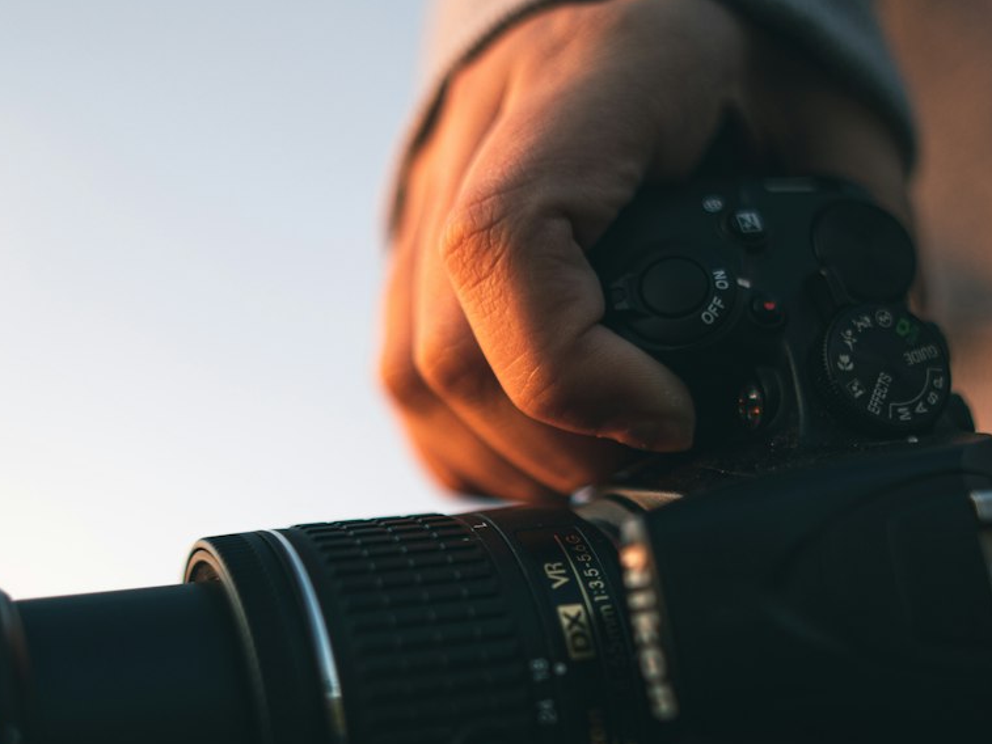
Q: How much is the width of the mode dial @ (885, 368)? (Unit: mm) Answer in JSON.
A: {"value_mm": 21}
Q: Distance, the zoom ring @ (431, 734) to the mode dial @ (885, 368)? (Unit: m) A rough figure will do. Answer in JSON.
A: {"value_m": 0.08}
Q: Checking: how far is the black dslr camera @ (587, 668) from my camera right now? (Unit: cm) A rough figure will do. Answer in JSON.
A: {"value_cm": 23}
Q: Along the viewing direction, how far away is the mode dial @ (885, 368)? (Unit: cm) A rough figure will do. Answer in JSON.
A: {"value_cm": 24}
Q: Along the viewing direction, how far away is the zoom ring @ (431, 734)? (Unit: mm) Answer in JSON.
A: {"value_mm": 224}
